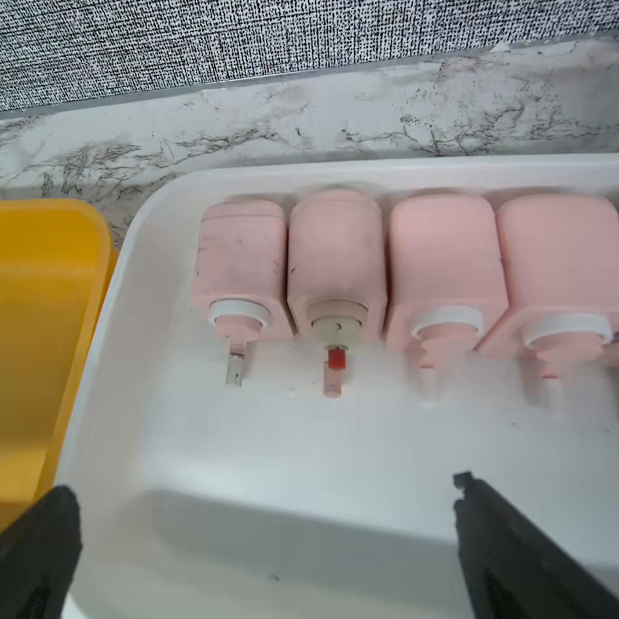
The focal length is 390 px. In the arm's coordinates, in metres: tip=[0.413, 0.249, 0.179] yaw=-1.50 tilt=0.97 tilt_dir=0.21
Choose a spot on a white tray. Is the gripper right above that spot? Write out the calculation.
White tray: pixel (326, 464)
Spot straight below the gripper: (321, 512)
Error right in the picture ≈ 0.005 m
Error up in the picture ≈ 0.025 m
Picture right, in the arm's axes = (cos(yaw), sin(yaw)) = (cos(-1.50), sin(-1.50)) = (0.071, -0.997)
Picture up, in the arm's axes = (-sin(yaw), cos(yaw)) = (0.997, 0.071)
Move = error right × picture right + error up × picture up = 0.005 × (0.071, -0.997) + 0.025 × (0.997, 0.071) = (0.025, -0.003) m
Goal = tip + move = (0.413, 0.249) + (0.025, -0.003) = (0.438, 0.246) m
Length of the move = √(0.025² + (-0.003)²) = 0.025 m
Lined up (within 0.02 m)? 0.025 ≥ 0.02, so no
